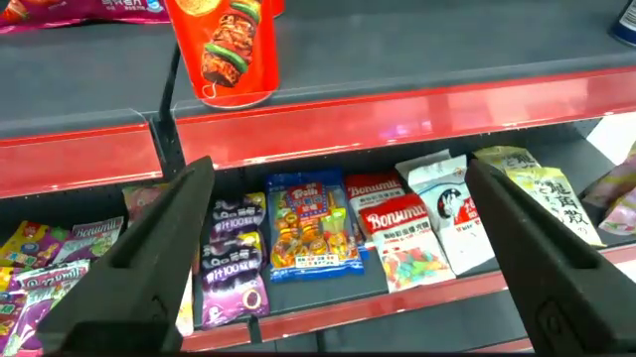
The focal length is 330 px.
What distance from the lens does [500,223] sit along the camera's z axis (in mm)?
103

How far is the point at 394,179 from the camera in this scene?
2.314ft

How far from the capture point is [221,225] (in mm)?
639

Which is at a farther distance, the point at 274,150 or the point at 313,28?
the point at 313,28

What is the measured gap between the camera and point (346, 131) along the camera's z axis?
238 mm

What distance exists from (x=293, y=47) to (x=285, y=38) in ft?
0.07

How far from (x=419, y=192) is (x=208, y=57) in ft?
1.74

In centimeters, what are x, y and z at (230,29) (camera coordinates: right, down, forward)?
(-5.2, -9.2, 18.7)

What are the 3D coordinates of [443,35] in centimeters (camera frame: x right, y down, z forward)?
(11.4, -13.9, 29.4)

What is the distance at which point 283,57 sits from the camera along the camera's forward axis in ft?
0.89

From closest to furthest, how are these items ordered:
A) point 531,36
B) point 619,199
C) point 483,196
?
point 483,196, point 531,36, point 619,199

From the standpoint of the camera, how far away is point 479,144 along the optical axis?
2.574ft

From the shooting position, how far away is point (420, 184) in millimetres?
653

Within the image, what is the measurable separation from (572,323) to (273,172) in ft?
2.10

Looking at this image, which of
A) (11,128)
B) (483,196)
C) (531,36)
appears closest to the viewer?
(483,196)

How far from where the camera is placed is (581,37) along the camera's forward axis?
0.28 meters

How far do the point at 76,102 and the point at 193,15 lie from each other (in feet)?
0.41

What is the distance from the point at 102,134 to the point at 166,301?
0.19 m

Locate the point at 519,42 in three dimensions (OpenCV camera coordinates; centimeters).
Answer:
(17.5, -12.7, 28.0)

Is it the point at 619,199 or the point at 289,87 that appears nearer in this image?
the point at 289,87

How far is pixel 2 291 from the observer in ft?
1.85

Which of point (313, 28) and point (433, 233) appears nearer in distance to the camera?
point (313, 28)

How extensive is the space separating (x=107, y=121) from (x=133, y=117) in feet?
0.06
